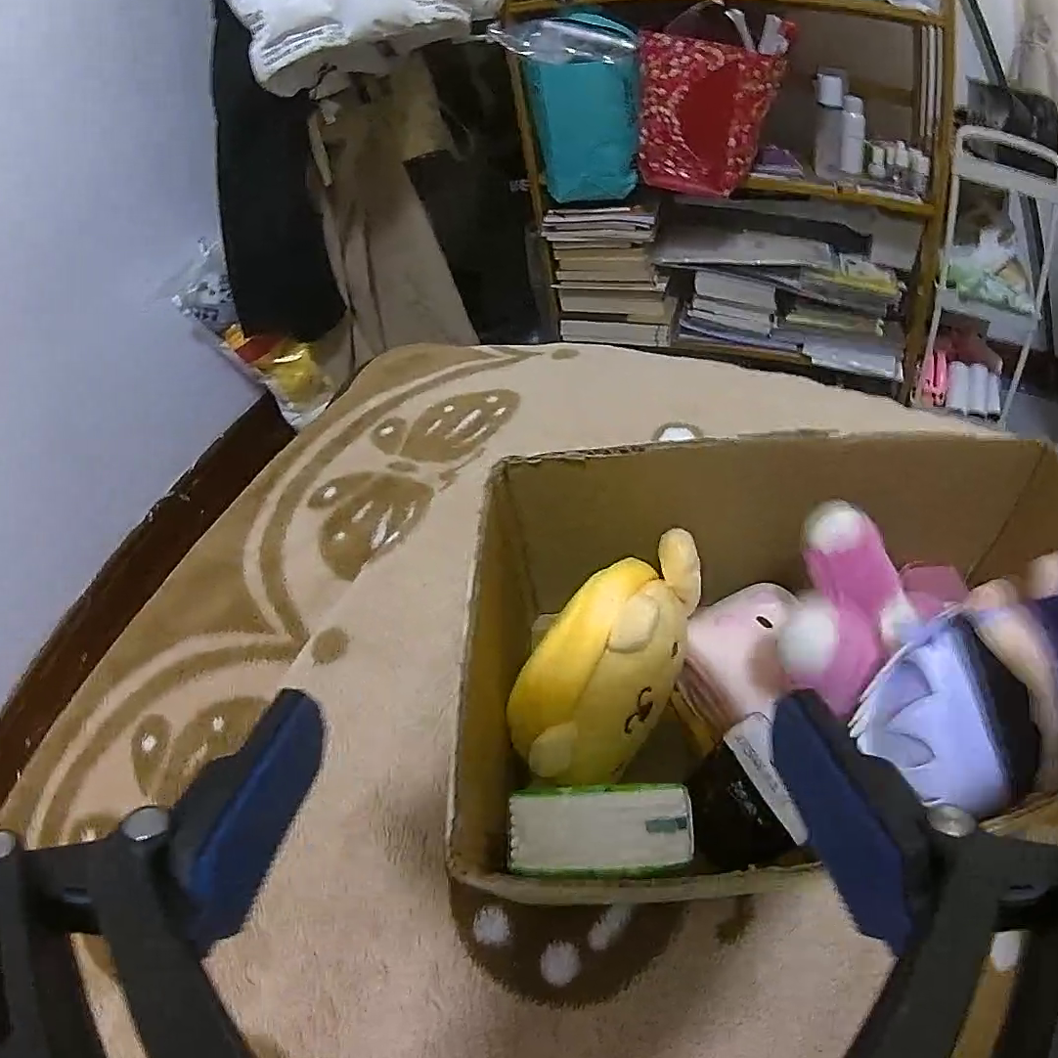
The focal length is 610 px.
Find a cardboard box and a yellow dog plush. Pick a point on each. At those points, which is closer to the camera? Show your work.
Cardboard box: pixel (977, 503), depth ≈ 22.5 cm
Yellow dog plush: pixel (592, 692), depth ≈ 19.7 cm
Compare the depths: 19.7 < 22.5
Answer: yellow dog plush
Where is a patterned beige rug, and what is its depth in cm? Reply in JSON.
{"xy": [422, 1019], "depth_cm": 18.3}
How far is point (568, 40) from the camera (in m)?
0.685
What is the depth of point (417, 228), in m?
0.935
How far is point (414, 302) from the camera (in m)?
1.033
